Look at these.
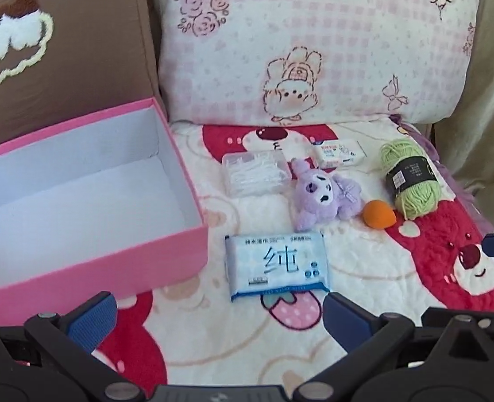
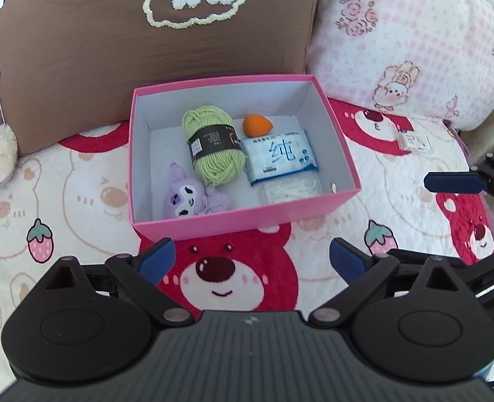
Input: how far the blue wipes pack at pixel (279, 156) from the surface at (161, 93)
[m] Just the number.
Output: 0.214
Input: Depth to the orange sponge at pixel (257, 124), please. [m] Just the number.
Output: 0.415
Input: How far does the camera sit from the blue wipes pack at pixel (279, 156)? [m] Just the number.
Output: 0.410
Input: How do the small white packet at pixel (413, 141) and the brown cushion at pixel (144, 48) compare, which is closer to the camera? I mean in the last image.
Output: brown cushion
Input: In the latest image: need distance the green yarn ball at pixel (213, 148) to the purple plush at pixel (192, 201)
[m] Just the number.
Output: 0.078
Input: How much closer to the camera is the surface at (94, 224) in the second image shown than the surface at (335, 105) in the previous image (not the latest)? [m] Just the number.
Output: 0.193
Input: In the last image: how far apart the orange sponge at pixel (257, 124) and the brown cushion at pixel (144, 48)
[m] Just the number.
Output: 0.225
